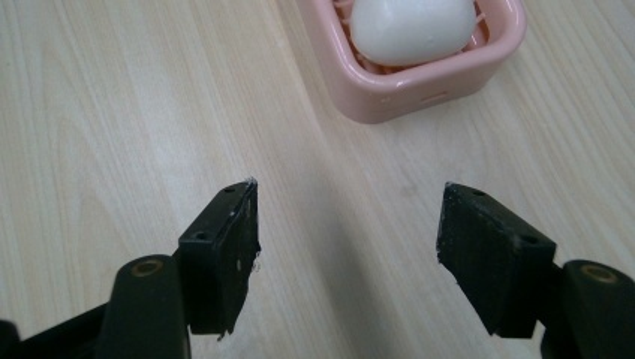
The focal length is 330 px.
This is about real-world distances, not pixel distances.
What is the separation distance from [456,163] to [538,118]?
0.162ft

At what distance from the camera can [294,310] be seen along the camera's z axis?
147 millimetres

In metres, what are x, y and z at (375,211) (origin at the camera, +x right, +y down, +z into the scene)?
(0.028, 0.015, 0.155)

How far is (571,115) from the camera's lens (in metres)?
0.163

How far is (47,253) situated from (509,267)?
189 millimetres

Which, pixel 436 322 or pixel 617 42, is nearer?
pixel 436 322

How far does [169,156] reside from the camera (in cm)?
16.0

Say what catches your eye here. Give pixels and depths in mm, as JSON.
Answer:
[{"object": "soap", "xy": [415, 27], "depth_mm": 124}, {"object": "dish", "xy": [420, 84], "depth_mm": 135}]

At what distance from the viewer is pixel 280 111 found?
0.163m

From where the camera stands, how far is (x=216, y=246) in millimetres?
68

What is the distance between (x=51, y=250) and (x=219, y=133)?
3.77 inches

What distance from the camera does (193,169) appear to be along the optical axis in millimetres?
159

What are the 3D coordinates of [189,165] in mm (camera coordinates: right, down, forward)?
(-62, -7, 159)

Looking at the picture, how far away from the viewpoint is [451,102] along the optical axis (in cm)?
16.4

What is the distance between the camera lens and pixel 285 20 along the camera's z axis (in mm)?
172

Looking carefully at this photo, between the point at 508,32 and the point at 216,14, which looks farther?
the point at 216,14

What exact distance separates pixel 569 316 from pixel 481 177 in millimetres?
108

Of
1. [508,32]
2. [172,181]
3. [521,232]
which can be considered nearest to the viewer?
[521,232]
